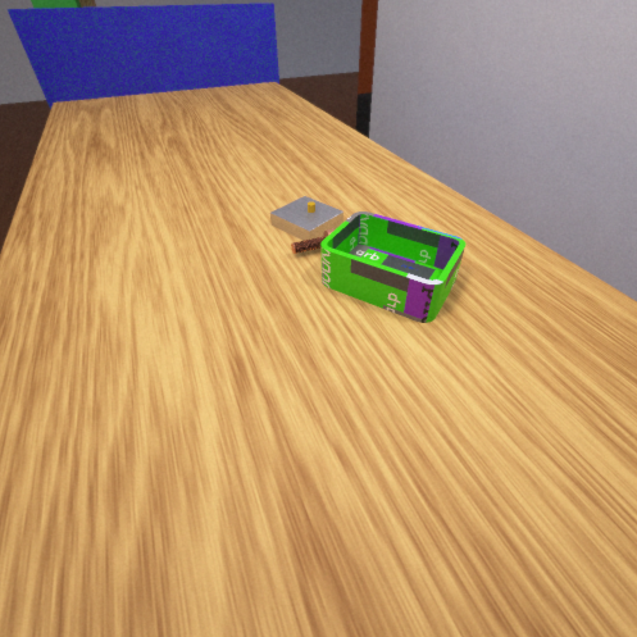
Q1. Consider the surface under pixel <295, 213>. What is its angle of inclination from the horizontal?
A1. 0°

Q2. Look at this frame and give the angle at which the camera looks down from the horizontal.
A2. 44°

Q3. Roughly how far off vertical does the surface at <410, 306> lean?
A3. 0°

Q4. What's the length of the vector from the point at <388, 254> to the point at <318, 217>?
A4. 9.4 cm

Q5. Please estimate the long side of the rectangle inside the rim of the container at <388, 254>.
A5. 10.3 cm

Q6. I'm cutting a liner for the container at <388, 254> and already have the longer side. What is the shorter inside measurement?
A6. 7.1 cm

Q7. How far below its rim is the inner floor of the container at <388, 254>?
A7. 3.6 cm

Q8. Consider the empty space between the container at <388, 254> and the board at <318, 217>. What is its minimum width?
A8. 4.0 cm

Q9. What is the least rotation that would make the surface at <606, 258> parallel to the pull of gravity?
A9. 0°

